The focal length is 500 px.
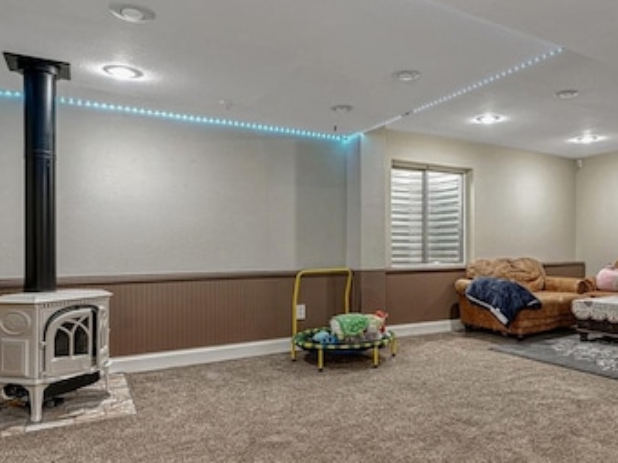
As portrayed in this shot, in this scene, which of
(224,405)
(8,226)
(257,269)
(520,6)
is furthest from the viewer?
(257,269)

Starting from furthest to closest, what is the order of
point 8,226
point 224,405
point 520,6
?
point 8,226
point 224,405
point 520,6

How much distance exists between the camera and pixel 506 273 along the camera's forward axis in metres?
5.97

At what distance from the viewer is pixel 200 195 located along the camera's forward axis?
5199mm

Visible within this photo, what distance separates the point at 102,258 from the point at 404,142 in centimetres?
345

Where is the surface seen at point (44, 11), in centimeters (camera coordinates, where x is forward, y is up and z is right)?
(300, 117, -136)

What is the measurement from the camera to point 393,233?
612cm

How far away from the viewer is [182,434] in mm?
3038

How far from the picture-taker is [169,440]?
2960 mm

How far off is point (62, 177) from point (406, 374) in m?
3.40

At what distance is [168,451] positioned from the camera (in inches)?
110

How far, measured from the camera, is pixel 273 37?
3.16 meters

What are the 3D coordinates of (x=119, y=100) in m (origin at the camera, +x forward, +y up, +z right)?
(4.74, 1.12, -1.58)

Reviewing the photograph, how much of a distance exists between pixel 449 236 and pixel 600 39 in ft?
13.3

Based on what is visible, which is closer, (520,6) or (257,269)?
(520,6)

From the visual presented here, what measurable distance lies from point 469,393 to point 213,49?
9.65 feet

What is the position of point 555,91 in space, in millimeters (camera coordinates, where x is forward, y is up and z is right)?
(3990, 1191, 2103)

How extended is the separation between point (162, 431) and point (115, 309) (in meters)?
1.89

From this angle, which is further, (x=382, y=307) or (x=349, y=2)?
(x=382, y=307)

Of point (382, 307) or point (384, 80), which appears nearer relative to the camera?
point (384, 80)

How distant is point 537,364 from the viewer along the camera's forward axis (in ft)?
13.8

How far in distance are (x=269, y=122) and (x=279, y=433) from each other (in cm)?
325

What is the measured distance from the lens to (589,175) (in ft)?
22.8
